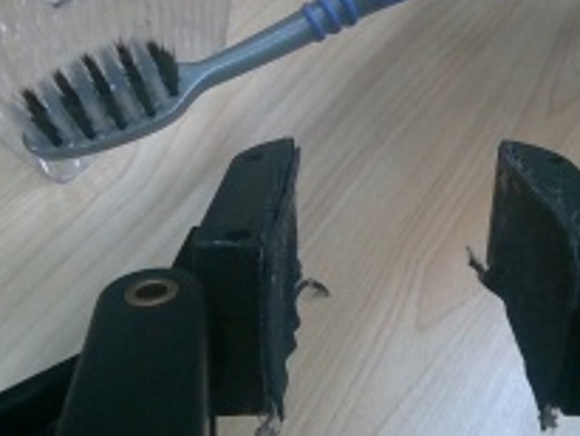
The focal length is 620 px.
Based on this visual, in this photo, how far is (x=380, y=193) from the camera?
0.25 meters

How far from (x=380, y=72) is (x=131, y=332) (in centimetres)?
23.5

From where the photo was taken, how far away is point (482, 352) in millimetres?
229

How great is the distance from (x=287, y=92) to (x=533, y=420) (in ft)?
0.54

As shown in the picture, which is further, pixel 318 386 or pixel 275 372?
pixel 318 386

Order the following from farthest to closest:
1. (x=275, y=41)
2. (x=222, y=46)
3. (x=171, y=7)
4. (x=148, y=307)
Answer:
(x=222, y=46)
(x=171, y=7)
(x=275, y=41)
(x=148, y=307)

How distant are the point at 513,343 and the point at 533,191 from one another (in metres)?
0.16

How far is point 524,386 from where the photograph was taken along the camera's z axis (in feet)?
0.74

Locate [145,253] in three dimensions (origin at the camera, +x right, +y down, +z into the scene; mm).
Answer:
(-52, 13, 232)

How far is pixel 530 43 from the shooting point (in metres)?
0.30

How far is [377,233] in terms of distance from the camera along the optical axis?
0.25m

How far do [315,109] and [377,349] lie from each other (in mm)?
106

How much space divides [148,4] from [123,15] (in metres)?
0.01

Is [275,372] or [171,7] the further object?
[171,7]

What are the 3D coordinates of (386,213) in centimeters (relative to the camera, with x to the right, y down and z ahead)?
(4.0, -0.2, 25.0)

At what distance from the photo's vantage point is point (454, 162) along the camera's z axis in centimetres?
26.4

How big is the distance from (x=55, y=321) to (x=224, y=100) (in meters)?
0.11

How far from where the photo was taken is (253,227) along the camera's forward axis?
0.08 meters

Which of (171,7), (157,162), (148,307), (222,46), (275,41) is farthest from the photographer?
(222,46)

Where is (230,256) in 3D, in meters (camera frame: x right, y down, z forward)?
(-0.007, 0.005, 0.076)

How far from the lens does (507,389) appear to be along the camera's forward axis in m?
0.23

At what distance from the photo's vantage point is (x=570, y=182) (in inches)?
3.39

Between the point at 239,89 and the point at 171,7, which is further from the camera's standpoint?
the point at 239,89
